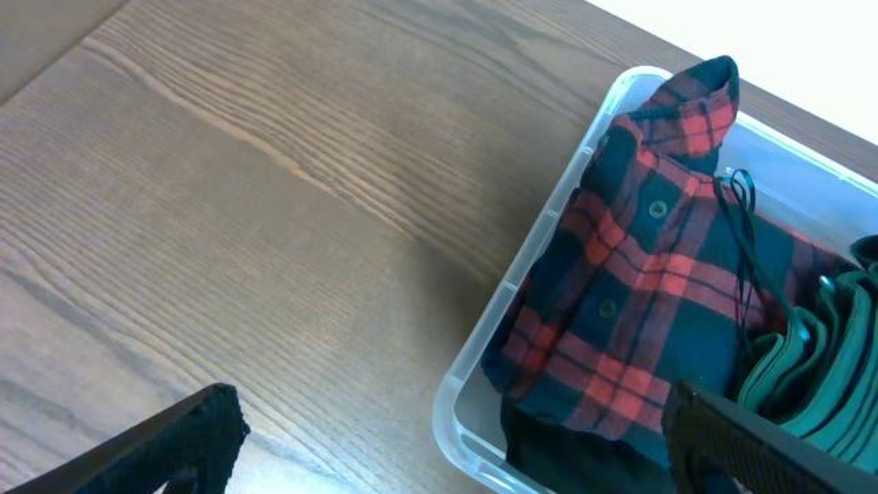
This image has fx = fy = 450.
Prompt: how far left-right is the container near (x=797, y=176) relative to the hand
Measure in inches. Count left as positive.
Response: -9.3

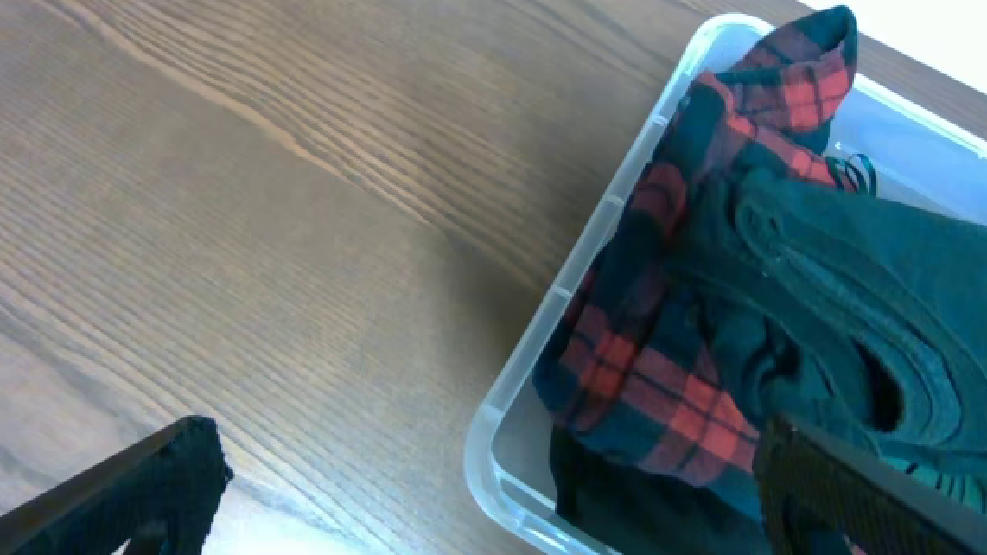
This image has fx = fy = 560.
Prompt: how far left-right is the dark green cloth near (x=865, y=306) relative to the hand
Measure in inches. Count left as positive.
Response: -5.7

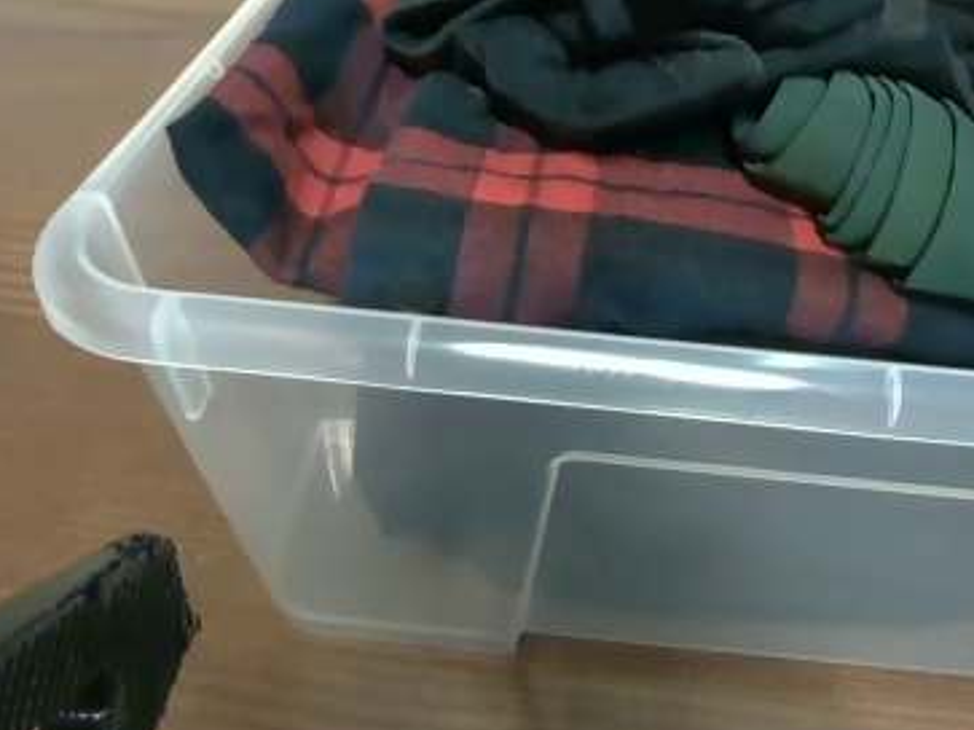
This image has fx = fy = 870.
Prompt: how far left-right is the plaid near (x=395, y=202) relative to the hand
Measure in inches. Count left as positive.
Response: 1.6

